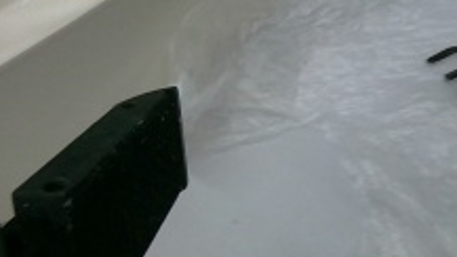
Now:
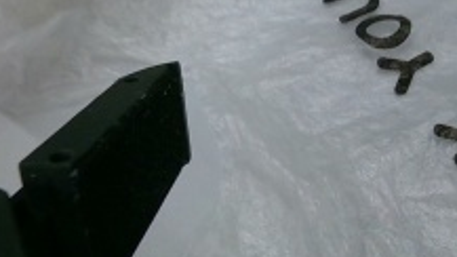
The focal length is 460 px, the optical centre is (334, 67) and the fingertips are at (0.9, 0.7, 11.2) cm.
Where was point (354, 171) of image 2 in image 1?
out of view
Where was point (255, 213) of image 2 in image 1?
[395, 245]
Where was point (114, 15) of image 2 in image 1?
[255, 74]
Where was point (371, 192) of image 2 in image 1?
out of view
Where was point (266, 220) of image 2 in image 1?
[405, 250]
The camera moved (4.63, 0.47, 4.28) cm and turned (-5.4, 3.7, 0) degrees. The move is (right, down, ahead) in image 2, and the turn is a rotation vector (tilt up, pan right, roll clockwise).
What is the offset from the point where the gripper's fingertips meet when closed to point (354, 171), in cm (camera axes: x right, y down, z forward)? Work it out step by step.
Same point in image 1: out of view, so can't triangulate
Depth ≈ 18.9 cm
Right of the camera = (x - centre x) · depth / focal length = (354 - 334) · 18.9 / 460 = 0.8 cm
Down from the camera = (y - centre y) · depth / focal length = (171 - 67) · 18.9 / 460 = 4.3 cm
From the fingertips = (right, down, depth) - fingertips = (0.8, 4.3, 18.9) - (0.9, 0.7, 11.2) = (-0.1, 3.6, 7.7) cm
Is that point where the fingertips would close? no
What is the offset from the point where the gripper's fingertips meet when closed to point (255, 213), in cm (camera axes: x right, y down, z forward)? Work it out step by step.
Same point in image 1: (395, 245)
Lens distortion: small
With the camera's turn undone = (395, 245) rotated by (5.4, -3.7, 0) degrees = (364, 196)
Shift in x = 364 - 255 = 109 px
Pixels from centre = 364 - 334 = 30 px
Depth = (focal length · move right - pixels from centre · move ahead) / shift = (460 · 4.63 - 30 · 4.28) / 109 = (2129.8 - 128.4) / 109 = 2001.4 / 109 = 18.4 cm
Right of the camera = (x - centre x) · depth / focal length = (255 - 334) · 18.4 / 460 = -3.2 cm
Down from the camera = (y - centre y) · depth / focal length = (213 - 67) · 18.4 / 460 = 5.8 cm
From the fingertips = (right, down, depth) - fingertips = (-3.2, 5.8, 18.4) - (0.9, 0.7, 11.2) = (-4.1, 5.1, 7.2) cm
Is that point where the fingertips would close? no
